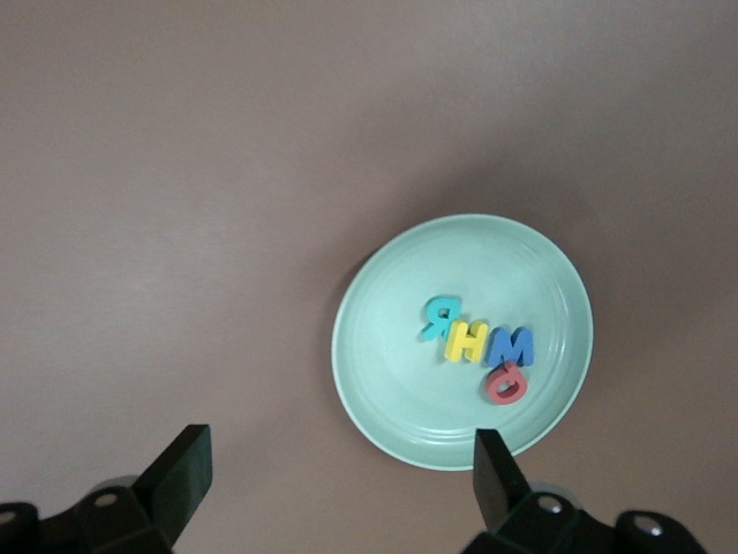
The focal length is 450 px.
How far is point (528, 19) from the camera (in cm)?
31.5
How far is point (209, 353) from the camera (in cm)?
33.8
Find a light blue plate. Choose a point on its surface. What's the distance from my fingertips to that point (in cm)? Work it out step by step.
Where the fingertips would meet: pixel (344, 451), depth ≈ 16.4 cm
Light blue plate: pixel (416, 403), depth ≈ 35.9 cm
Forward = object depth - fingertip depth = 35.9 - 16.4 = 19.5 cm
Right of the fingertips ≈ 4.6 cm
Down from the fingertips ≈ 3.5 cm
Straight-line distance = √(forward² + right² + down²) = √(19.5² + 4.6² + 3.5²) = 20.3 cm
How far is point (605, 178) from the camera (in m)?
0.344
